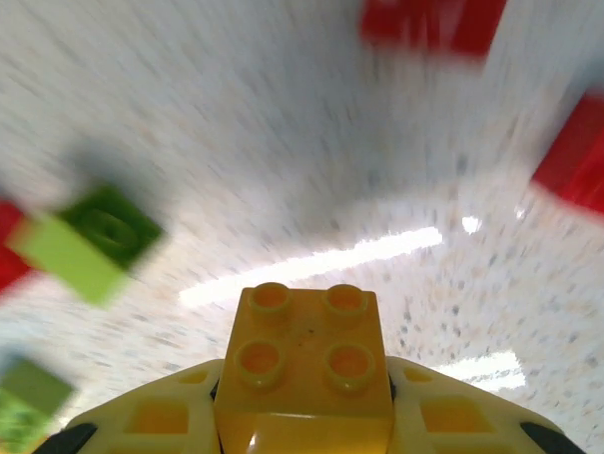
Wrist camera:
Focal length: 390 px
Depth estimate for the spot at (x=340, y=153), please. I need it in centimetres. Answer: roughly 13.0 centimetres
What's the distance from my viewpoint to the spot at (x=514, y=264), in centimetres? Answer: roughly 13.9 centimetres
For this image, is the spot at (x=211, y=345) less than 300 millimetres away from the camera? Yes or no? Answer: yes
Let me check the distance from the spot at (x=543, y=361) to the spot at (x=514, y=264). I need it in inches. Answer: roughly 1.9 inches
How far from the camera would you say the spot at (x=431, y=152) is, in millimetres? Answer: roughly 127 millimetres
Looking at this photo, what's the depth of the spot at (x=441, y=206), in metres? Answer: roughly 0.134 metres
